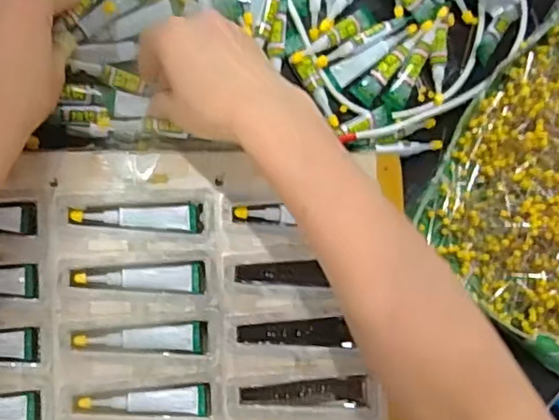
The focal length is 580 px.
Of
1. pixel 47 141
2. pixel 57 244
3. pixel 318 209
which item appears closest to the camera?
pixel 318 209

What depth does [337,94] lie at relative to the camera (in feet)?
1.561

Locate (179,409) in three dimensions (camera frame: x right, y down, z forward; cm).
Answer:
(-6.7, 13.4, 37.2)

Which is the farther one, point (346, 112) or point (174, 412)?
point (346, 112)

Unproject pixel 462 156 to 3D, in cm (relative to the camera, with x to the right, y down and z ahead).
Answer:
(13.9, -3.8, 49.5)

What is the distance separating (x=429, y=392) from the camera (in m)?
0.307

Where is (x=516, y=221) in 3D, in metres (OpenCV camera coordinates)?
(0.178, 0.012, 0.484)

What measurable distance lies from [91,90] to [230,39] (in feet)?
0.400

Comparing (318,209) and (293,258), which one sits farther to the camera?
(293,258)

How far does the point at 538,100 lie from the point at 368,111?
138 millimetres

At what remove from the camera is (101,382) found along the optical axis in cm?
36.0

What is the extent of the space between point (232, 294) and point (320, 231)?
0.099 meters

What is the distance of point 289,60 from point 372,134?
0.085m

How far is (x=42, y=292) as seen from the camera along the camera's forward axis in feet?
1.185

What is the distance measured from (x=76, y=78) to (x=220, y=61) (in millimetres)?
137

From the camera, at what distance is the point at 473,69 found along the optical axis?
0.517m

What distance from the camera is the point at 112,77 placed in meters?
0.425

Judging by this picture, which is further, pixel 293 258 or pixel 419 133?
pixel 419 133

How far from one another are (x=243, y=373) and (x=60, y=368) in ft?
0.402

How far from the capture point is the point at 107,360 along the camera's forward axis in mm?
363

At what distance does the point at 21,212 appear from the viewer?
0.371 m

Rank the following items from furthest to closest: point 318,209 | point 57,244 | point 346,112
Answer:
point 346,112 → point 57,244 → point 318,209

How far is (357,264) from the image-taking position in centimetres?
32.0
